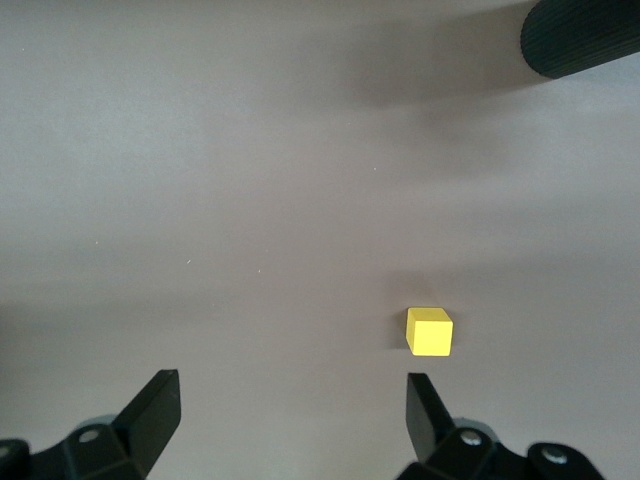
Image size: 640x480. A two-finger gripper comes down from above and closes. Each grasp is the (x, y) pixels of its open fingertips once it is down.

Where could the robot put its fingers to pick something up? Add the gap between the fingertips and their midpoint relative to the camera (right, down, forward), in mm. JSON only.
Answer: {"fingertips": [[427, 298], [428, 358]], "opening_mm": 89, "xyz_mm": [144, 120, 528]}

